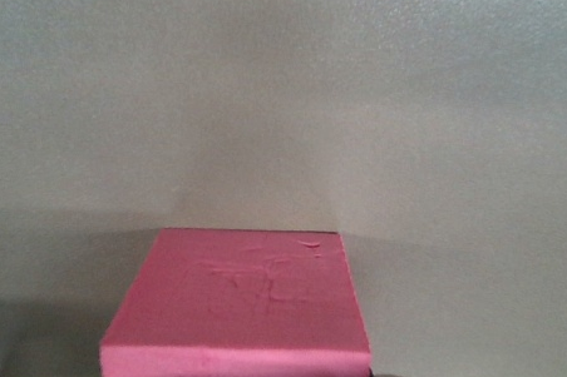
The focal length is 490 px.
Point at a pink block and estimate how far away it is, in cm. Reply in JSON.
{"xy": [236, 356], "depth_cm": 10.3}
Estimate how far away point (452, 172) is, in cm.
15.4
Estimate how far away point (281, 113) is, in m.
0.145
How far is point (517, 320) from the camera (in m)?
0.176
